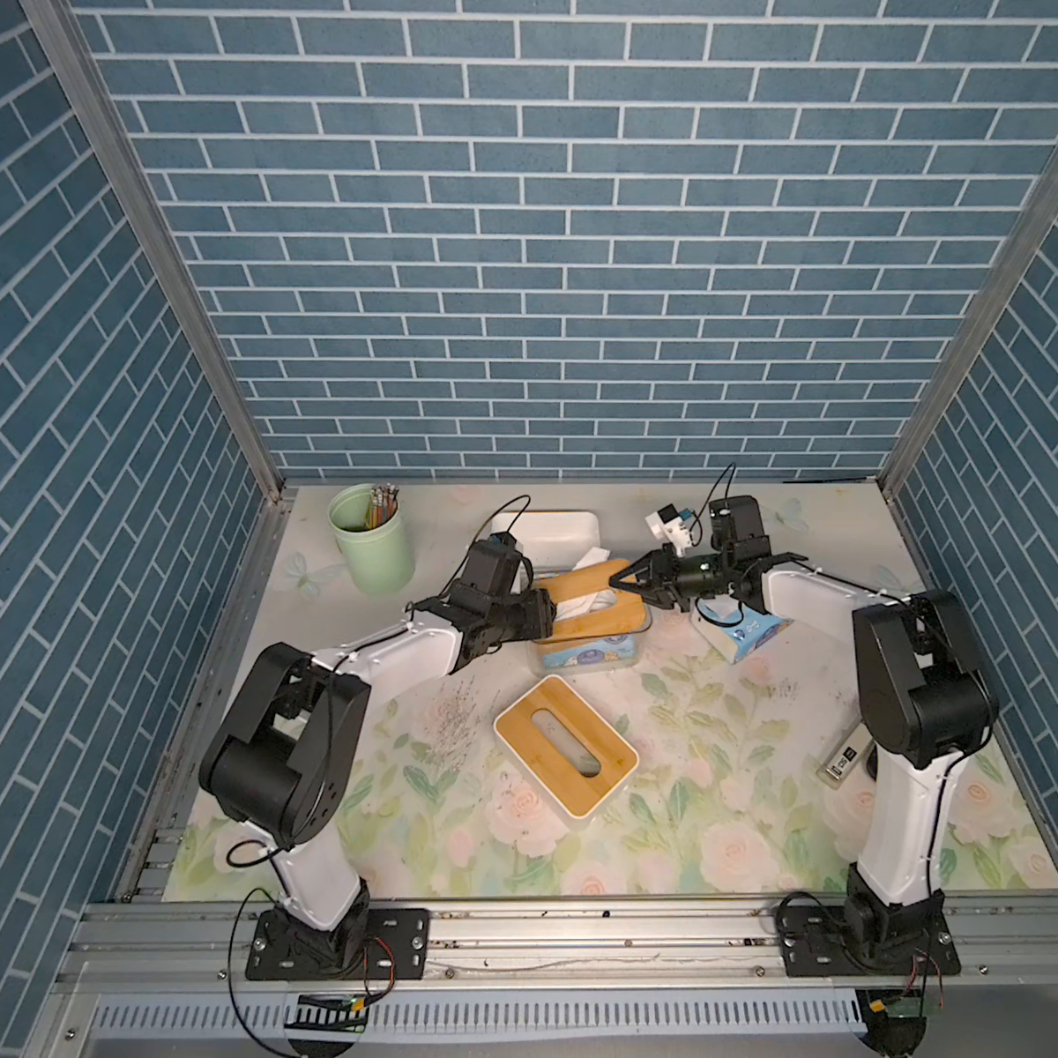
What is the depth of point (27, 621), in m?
0.690
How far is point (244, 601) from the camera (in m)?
1.102
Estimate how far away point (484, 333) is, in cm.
102.6
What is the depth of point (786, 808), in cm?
85.9
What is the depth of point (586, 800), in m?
0.804
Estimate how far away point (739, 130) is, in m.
0.807
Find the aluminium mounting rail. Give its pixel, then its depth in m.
(112, 949), 0.760 m
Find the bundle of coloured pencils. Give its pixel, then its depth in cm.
(383, 499), 95.8 cm
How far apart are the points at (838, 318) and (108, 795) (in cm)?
121.4
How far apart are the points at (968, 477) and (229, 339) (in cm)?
120.4
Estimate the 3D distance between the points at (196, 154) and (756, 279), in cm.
77.1
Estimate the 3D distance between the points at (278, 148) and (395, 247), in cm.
17.8
